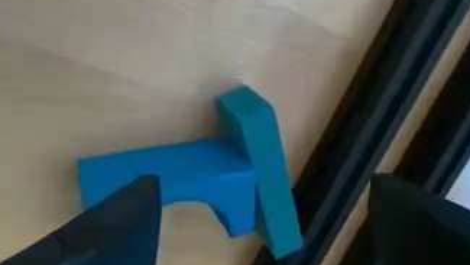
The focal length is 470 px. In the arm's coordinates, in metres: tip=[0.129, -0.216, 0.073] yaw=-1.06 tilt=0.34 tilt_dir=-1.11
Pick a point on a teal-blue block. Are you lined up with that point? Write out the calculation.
Teal-blue block: at (243, 109)
Going straight down, the gripper lands at: (173, 95)
Error right in the image ≈ 0.023 m
Error up in the image ≈ -0.005 m
Image right, in the arm's axes = (cos(yaw), sin(yaw)) = (cos(-1.06), sin(-1.06)) = (0.489, -0.872)
Image up, in the arm's axes = (-sin(yaw), cos(yaw)) = (0.872, 0.489)
Move = error right × image right + error up × image up = 0.023 × (0.489, -0.872) + (-0.005) × (0.872, 0.489) = (0.007, -0.023) m
Target = tip + move = (0.129, -0.216) + (0.007, -0.023) = (0.136, -0.239) m
Distance to move = √(0.007² + (-0.023)²) = 0.024 m
Lined up (within 0.02 m)? 0.024 ≥ 0.02, so no
